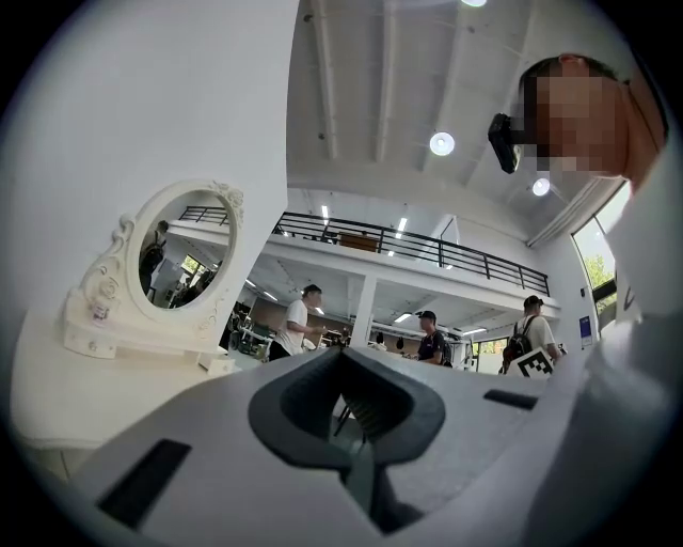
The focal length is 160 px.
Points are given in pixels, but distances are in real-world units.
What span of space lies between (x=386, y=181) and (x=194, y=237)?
5706 mm

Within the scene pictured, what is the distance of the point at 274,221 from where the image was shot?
1184 mm

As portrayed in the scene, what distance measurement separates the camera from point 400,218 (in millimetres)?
4818

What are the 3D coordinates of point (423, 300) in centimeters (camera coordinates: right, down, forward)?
(195.1, 73.0, 346.8)

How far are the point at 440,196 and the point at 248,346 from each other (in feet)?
24.44

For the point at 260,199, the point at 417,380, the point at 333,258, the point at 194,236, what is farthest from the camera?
the point at 194,236

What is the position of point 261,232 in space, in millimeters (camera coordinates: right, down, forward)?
(-546, -262, 1052)

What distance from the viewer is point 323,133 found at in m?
3.42

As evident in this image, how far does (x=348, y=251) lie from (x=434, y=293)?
6.140ft

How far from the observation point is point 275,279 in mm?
4945

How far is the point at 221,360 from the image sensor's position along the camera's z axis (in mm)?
582

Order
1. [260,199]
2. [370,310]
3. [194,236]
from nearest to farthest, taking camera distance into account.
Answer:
[260,199], [370,310], [194,236]

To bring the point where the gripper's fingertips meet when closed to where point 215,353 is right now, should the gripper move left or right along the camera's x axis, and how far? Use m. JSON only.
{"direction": "left", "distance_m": 0.598}

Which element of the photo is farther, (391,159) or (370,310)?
(391,159)

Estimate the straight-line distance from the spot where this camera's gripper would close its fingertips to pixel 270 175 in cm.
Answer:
119.8

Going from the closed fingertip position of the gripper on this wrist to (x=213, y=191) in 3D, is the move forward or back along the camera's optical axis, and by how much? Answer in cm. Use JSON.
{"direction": "forward", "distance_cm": 45.9}

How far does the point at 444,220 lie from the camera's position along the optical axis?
4.22 m

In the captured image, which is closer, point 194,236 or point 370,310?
point 370,310

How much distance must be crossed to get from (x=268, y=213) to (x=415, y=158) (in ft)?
14.75

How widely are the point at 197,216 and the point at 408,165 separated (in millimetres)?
6685

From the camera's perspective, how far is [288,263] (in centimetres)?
359.9

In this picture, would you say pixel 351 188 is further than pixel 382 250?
Yes

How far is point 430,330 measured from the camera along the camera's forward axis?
6.147 ft

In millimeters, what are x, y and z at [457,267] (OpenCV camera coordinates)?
(2581, -42, 3064)

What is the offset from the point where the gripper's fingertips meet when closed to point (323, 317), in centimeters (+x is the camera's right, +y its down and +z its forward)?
(-67.7, 200.0, 651.7)

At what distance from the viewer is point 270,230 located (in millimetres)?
1159

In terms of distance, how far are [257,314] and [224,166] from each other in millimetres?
6296
